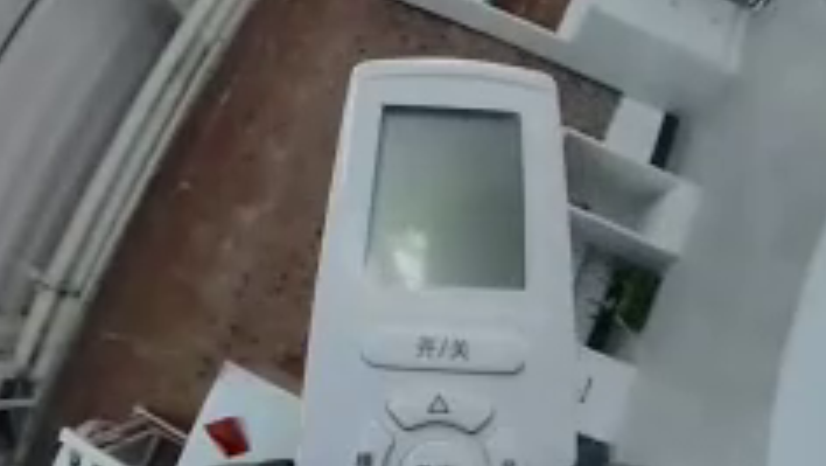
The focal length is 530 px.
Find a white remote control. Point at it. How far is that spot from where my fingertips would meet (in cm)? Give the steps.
Where the fingertips would meet: at (404, 457), depth: about 10.7 cm
White remote control: at (435, 404), depth: about 9.1 cm
Forward = object depth - fingertip depth = 9.1 - 10.7 = -1.6 cm
Right of the fingertips: about 0.7 cm
Down from the fingertips: about -1.8 cm
Distance = sqrt(forward^2 + right^2 + down^2) = sqrt((-1.6)^2 + 0.7^2 + (-1.8)^2) = 2.5 cm
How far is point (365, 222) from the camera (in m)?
0.102
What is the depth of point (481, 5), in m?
2.749
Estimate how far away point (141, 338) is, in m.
2.516
